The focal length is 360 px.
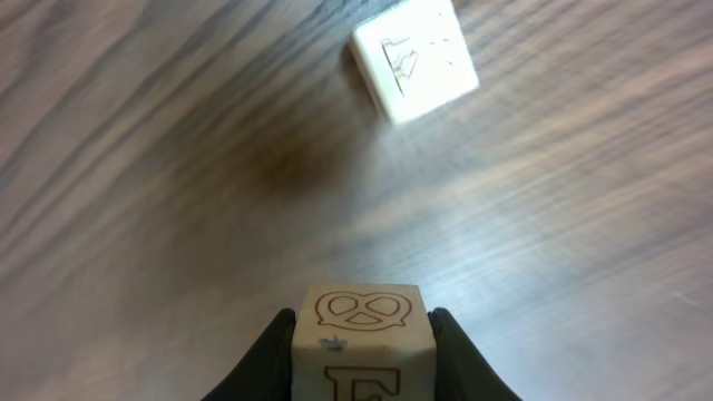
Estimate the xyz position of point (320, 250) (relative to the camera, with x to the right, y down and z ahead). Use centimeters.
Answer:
(-1.6, 2.0, 15.3)

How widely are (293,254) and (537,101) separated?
0.376ft

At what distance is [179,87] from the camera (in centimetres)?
13.0

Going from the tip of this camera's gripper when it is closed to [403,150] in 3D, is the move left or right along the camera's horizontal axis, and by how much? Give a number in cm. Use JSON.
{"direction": "right", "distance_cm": 1.9}

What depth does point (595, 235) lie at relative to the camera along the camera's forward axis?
0.521 ft

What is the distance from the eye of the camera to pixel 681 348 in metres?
0.183

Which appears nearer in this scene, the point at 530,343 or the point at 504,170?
the point at 504,170

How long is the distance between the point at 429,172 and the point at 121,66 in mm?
119

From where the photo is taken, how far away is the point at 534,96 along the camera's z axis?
0.138m

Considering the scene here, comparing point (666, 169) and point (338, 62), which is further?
point (666, 169)

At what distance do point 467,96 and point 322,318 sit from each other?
98 mm

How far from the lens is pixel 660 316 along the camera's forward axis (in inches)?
6.91

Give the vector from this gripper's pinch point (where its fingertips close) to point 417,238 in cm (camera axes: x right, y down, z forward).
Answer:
(2.6, -1.8, 5.9)

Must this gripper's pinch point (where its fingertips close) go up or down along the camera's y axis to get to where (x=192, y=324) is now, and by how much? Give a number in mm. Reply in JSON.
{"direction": "down", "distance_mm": 21}

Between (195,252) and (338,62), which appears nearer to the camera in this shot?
(338,62)

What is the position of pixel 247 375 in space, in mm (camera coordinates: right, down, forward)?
(-19, 30, 62)

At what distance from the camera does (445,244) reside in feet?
0.511

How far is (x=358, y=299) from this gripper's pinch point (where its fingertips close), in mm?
8

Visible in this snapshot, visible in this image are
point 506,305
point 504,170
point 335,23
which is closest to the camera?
point 335,23

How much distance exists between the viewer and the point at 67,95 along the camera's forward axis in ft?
0.420

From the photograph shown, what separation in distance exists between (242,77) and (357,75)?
41 millimetres

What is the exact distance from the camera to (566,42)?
5.19 inches

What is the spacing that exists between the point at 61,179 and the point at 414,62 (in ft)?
0.453

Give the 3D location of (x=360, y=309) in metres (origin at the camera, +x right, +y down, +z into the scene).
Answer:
(0.001, 0.027, 0.091)

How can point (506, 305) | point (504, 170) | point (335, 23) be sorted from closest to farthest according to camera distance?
point (335, 23) < point (504, 170) < point (506, 305)

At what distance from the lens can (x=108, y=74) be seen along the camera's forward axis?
0.127 meters

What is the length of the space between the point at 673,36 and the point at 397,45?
11.2 centimetres
